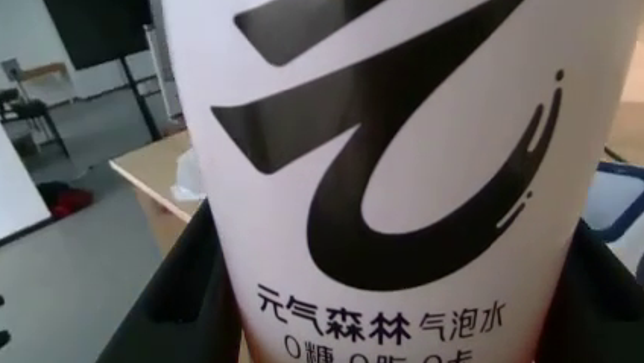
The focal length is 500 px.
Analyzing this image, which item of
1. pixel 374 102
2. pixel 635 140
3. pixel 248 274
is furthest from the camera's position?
pixel 635 140

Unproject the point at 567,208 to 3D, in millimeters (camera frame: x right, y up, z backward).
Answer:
(35, -4, -70)

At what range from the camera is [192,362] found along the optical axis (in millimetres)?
71

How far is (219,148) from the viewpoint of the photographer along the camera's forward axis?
6.8 centimetres

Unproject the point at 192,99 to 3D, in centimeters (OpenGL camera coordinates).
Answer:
(-1.8, 1.1, -6.8)

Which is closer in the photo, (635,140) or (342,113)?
(342,113)

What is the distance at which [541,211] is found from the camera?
6.7cm

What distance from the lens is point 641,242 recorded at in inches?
12.45

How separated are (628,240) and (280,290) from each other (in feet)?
1.00

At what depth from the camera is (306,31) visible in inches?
2.14

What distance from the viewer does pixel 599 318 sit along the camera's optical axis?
7.6cm

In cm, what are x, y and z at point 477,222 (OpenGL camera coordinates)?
(2.1, -0.5, -6.4)

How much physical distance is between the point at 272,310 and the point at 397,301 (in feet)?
0.07

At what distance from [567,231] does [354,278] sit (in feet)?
0.11

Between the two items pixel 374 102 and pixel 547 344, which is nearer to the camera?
pixel 374 102

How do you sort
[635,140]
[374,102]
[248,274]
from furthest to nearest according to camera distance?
[635,140] → [248,274] → [374,102]

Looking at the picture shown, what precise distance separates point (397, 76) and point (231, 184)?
2.8 centimetres

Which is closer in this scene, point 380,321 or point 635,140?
point 380,321

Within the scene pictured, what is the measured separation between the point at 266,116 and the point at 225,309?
0.04 m

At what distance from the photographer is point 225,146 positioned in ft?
0.22

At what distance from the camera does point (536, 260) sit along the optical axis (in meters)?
0.07

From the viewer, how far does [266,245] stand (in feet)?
0.23
